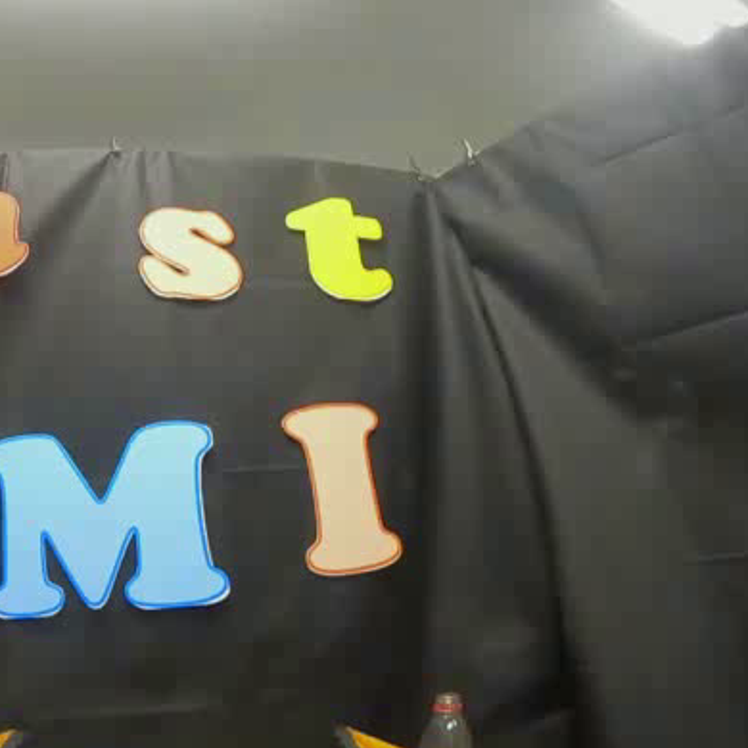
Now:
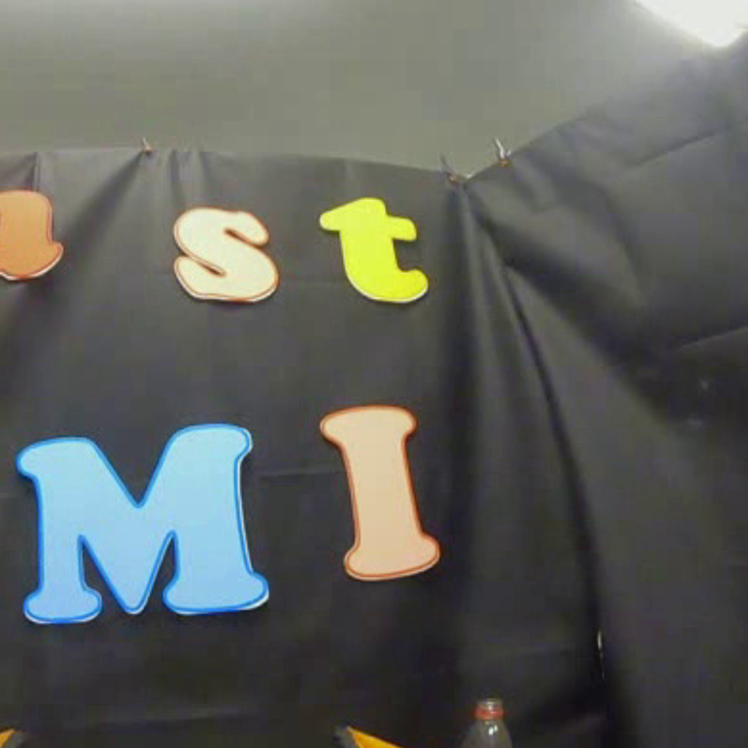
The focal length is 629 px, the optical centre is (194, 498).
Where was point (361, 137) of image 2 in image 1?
[331, 137]
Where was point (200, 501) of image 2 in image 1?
[161, 497]
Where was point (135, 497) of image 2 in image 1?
[97, 493]
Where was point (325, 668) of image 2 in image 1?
[285, 664]
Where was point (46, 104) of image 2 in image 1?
[20, 105]
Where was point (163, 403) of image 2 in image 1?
[127, 400]
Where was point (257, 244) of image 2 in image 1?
[223, 243]
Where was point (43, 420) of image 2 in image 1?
[7, 417]
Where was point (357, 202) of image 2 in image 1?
[323, 201]
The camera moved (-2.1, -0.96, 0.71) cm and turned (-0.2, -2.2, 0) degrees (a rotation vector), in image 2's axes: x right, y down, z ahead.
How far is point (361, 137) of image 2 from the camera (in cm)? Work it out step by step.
In image 1: (331, 137)
Lens distortion: too large to triangulate
Depth ≈ 125.0 cm
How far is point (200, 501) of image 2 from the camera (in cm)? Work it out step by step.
In image 1: (161, 497)
Lens distortion: small
Without the rotation = (161, 497) rotated by (0.2, 2.2, 0) degrees = (185, 495)
Disparity in x = 185 − 200 = -15 px
Pixels from centre = 185 − 194 = -9 px
Depth = (focal length × move right − pixels from centre × move ahead) ÷ disparity = (629 × (-2.1) − (-9) × 0.71) ÷ (-15) = (-1320.9 − (-6.39)) ÷ (-15) = -1314.51 ÷ (-15) = 87.6 cm
